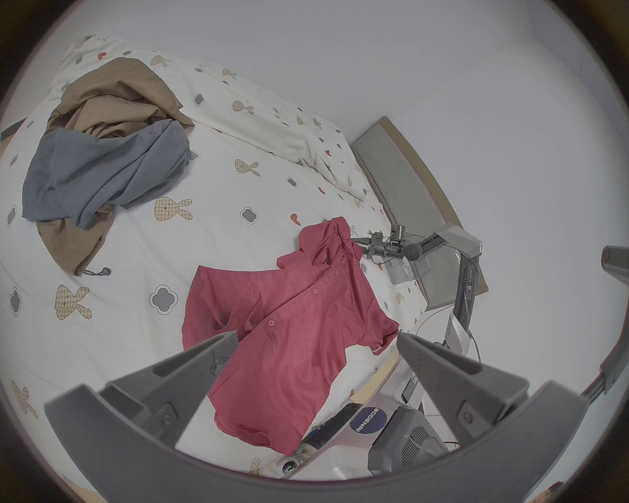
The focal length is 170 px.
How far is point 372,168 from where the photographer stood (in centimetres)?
125.0

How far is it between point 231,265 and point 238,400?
0.804 ft

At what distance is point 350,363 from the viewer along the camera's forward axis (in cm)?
41.3

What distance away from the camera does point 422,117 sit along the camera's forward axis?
1026 mm

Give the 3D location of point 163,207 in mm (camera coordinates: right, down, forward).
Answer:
(-303, -91, 266)

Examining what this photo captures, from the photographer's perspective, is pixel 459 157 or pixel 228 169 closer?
pixel 228 169

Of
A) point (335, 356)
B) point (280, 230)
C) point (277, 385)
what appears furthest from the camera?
point (280, 230)

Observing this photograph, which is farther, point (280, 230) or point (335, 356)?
point (280, 230)

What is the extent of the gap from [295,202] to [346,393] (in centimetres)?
58.3

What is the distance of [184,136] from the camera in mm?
267

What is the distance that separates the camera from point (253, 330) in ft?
0.856

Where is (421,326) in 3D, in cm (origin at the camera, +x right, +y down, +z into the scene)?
(58.5, 40.8, 79.6)

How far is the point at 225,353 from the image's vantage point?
79mm

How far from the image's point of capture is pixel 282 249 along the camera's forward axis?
43.1 centimetres

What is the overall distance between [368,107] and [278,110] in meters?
0.792

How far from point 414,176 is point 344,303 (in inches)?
41.44

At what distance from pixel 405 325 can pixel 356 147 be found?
1.427 metres

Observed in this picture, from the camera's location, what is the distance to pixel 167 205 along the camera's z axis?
0.891 ft

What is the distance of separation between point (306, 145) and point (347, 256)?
1.566 ft

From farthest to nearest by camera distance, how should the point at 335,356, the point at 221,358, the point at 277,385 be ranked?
the point at 335,356
the point at 277,385
the point at 221,358

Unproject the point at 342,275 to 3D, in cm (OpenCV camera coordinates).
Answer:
(7.8, 6.5, 47.0)

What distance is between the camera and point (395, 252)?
56.9cm

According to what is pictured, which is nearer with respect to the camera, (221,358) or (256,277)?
(221,358)
